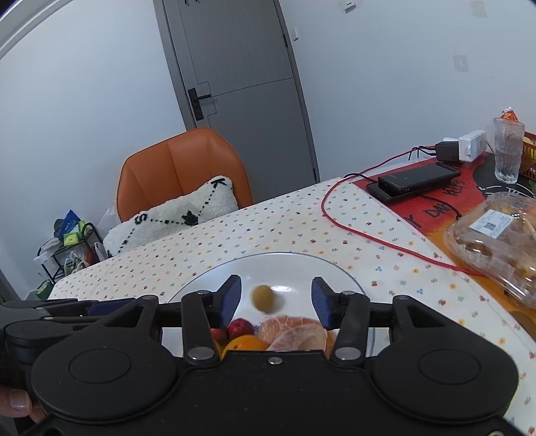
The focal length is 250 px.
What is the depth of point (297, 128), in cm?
183.5
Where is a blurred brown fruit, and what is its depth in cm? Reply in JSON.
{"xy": [265, 298], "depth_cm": 25.6}
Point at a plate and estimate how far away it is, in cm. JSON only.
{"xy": [302, 268], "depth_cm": 26.4}
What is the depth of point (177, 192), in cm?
86.9
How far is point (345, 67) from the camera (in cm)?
108.6
